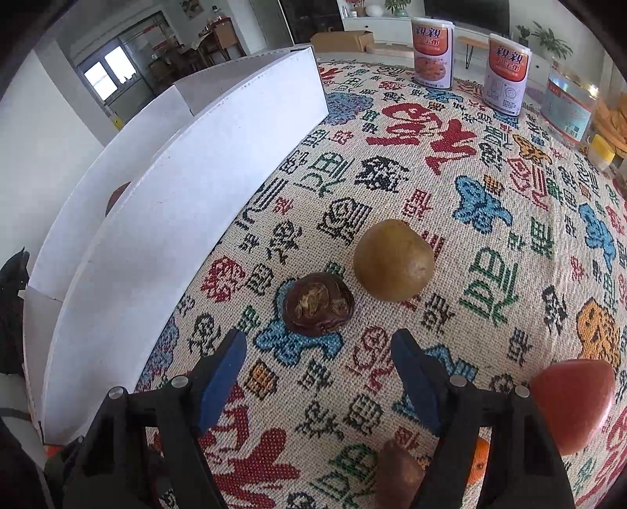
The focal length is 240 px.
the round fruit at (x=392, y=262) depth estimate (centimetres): 12
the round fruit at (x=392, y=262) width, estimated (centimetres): 5
